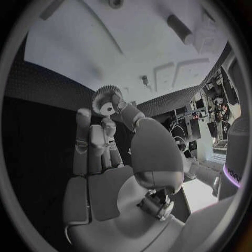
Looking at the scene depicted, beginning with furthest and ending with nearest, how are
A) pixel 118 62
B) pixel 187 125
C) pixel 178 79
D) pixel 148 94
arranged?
pixel 187 125 > pixel 148 94 > pixel 178 79 > pixel 118 62

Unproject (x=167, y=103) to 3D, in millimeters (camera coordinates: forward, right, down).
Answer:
(400, 278, -115)

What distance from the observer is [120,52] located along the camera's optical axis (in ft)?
0.316

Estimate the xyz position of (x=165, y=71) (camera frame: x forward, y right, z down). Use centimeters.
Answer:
(13.8, 10.1, -10.7)

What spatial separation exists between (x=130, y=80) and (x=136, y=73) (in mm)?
27

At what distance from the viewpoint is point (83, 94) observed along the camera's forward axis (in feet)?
0.620

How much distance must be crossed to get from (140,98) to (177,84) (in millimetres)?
156

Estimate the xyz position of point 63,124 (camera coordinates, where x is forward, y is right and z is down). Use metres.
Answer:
(0.252, -0.271, -0.007)

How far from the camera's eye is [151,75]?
16.1 centimetres

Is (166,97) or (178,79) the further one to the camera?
(166,97)

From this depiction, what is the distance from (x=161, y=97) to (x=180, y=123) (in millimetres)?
1184

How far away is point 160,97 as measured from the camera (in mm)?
308

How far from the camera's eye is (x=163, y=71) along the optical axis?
5.48 inches

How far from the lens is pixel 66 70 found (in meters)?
0.094

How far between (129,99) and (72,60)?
0.220 metres

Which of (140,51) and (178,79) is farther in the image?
(178,79)

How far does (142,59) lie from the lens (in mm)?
114

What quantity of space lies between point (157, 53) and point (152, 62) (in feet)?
0.082

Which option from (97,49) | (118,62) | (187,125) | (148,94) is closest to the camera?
(97,49)

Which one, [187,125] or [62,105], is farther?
[187,125]

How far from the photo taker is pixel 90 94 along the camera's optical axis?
19.7 cm

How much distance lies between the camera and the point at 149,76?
0.164 meters

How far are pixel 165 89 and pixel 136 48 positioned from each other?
0.201m
